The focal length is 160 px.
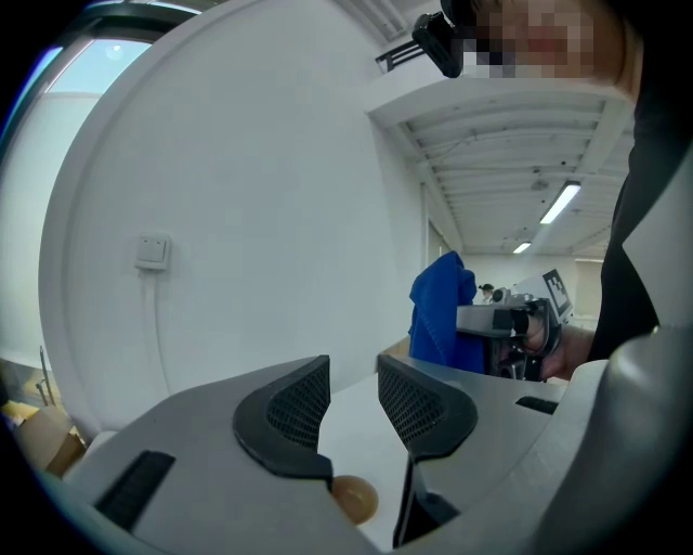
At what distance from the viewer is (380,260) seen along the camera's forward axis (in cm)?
102.3

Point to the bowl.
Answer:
(353, 498)

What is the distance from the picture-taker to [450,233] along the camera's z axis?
3289mm

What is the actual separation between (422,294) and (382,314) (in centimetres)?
97.7

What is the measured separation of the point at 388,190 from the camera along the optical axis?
1083 mm

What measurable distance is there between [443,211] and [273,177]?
8.816 ft

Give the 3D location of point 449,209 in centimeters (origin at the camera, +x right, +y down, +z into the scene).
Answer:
(180.4, -120.0, 256.8)

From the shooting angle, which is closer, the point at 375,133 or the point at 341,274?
the point at 341,274

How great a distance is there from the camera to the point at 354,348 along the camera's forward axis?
2.823ft

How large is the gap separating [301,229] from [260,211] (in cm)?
16.4

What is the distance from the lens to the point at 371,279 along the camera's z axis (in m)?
0.960

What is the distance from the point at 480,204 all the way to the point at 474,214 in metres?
0.413

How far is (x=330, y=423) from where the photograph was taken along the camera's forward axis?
42.6cm

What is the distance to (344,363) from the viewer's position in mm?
803

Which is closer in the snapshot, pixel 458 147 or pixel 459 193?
pixel 458 147

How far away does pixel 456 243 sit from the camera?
4.009m

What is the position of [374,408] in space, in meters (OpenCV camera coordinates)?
(0.090, 0.490, 0.508)

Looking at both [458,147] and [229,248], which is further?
[458,147]
